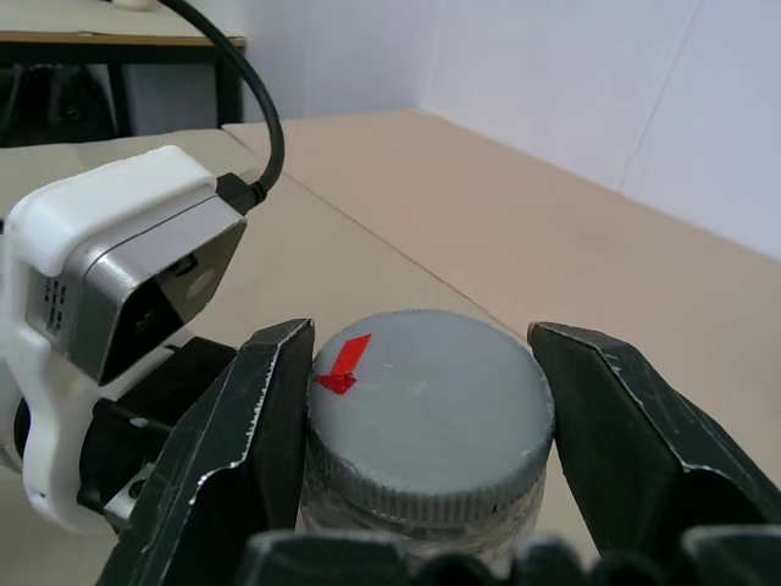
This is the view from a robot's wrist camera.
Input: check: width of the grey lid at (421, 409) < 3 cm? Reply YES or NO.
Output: NO.
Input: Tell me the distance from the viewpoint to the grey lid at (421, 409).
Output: 8.3 cm.
